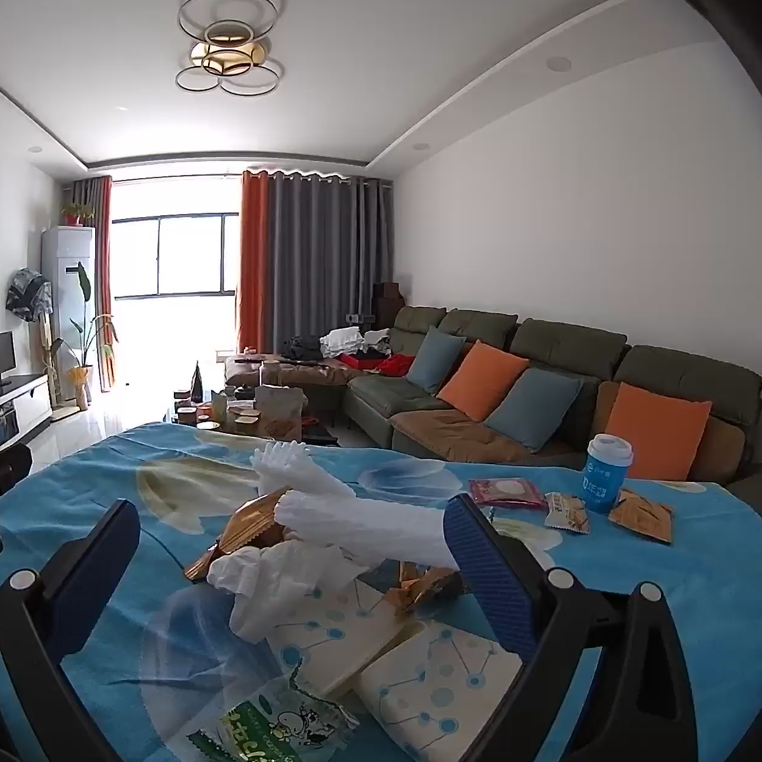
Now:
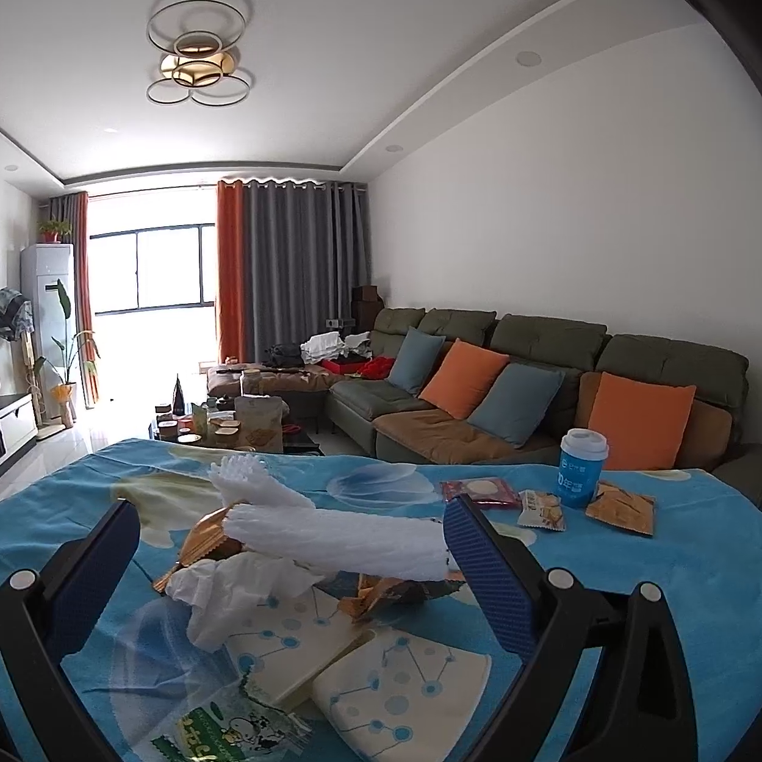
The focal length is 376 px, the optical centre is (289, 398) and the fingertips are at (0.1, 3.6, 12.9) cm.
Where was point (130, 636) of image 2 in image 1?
[161, 624]
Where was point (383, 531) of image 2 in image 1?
[429, 523]
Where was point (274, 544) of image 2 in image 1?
[325, 532]
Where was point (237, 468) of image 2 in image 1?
[279, 454]
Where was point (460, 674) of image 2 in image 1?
[500, 667]
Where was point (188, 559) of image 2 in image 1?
[230, 545]
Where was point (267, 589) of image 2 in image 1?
[315, 578]
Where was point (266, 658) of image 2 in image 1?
[312, 650]
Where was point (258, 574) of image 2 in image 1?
[305, 563]
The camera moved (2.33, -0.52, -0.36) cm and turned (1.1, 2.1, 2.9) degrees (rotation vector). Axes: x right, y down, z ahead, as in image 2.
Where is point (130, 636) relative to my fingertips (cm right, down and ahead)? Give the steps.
Match in image 1: (161, 624)
Lens distortion: too large to triangulate
Estimated depth: about 19.3 cm
Right of the camera: about -10.4 cm
Down from the camera: about 15.5 cm
Offset = (right, down, depth) - fingertips = (-10.4, 15.5, 19.3) - (0.1, 3.6, 12.9) = (-10.5, 11.9, 6.4) cm
Between the fingers? no
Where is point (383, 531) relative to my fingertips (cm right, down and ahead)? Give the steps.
Match in image 1: (429, 523)
Lens distortion: too large to triangulate
Estimated depth: about 18.2 cm
Right of the camera: about 4.9 cm
Down from the camera: about 6.9 cm
Offset = (right, down, depth) - fingertips = (4.9, 6.9, 18.2) - (0.1, 3.6, 12.9) = (4.8, 3.3, 5.3) cm
Between the fingers? no
